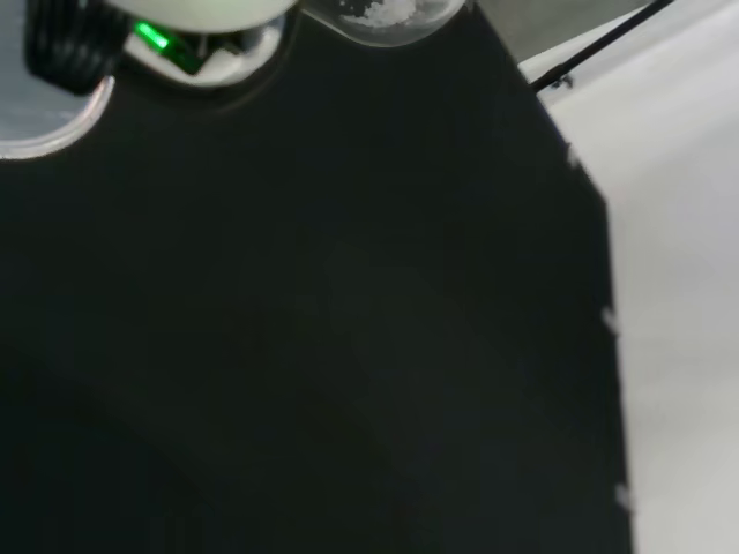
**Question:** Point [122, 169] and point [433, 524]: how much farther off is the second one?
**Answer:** ~4.5 inches.

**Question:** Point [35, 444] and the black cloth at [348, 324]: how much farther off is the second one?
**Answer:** ~7.6 inches.

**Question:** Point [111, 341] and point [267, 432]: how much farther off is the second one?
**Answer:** ~2.3 inches.

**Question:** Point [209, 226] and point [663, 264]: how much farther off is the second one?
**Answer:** ~21.3 inches.

